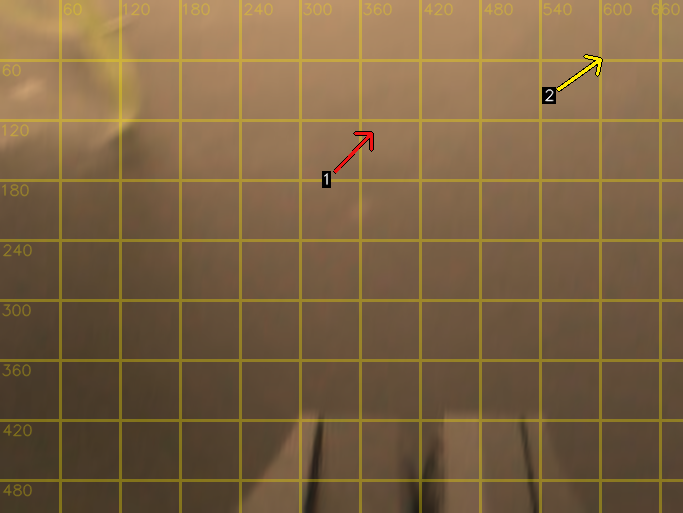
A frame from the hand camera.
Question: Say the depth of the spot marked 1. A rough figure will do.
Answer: 0.52 m

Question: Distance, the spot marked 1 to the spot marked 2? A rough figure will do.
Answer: 0.15 m

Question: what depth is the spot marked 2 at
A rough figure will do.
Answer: 0.56 m

